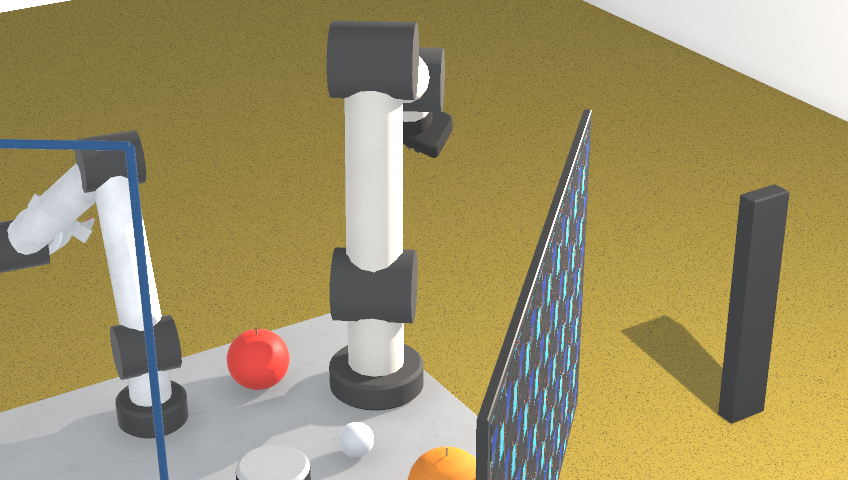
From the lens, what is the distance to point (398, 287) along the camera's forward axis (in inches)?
66.74

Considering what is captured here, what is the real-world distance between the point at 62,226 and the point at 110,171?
0.461 feet

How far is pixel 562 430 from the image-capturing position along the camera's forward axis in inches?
57.52

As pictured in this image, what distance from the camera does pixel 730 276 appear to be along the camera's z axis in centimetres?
400.4

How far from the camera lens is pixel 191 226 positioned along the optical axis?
4.291 metres

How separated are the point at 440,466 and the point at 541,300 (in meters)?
0.399

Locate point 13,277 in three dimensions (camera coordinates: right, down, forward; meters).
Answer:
(-1.113, 0.102, 4.022)

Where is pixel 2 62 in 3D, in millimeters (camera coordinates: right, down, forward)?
(-1567, -660, 5514)

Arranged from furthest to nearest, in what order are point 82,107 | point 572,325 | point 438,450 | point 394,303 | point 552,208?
point 82,107
point 394,303
point 438,450
point 572,325
point 552,208

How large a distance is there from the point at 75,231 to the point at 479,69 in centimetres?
355.1

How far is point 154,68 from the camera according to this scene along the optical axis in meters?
5.449

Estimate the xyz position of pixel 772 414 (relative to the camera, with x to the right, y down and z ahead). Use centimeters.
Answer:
(80.2, 40.2, 341.3)

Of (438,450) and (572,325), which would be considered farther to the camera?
(438,450)

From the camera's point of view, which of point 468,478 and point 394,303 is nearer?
point 468,478

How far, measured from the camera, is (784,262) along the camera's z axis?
4074mm

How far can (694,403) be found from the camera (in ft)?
11.337

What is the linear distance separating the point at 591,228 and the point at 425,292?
1.988 feet

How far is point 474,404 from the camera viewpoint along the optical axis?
3.457 meters

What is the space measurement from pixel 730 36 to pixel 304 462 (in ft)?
13.783

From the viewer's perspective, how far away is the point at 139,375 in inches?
66.31

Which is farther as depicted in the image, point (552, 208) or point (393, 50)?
point (393, 50)

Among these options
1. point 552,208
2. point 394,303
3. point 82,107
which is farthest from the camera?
point 82,107

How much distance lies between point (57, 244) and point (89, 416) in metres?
0.265
